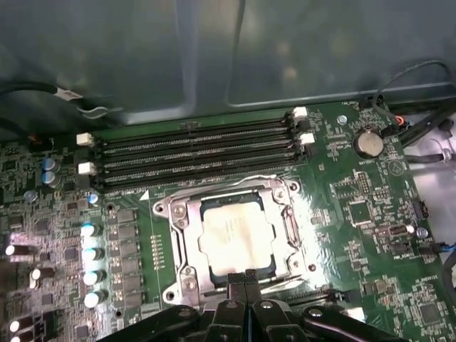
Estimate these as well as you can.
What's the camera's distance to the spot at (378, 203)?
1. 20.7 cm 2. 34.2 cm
1
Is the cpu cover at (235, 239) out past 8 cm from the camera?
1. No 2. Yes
2
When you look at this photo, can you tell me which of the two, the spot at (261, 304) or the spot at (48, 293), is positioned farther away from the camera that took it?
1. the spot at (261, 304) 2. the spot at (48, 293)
2
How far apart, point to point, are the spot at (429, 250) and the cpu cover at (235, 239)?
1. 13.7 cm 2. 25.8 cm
1
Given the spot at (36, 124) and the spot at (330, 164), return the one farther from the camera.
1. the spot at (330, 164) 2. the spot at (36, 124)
1
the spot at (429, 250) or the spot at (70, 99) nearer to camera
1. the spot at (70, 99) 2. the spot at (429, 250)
1
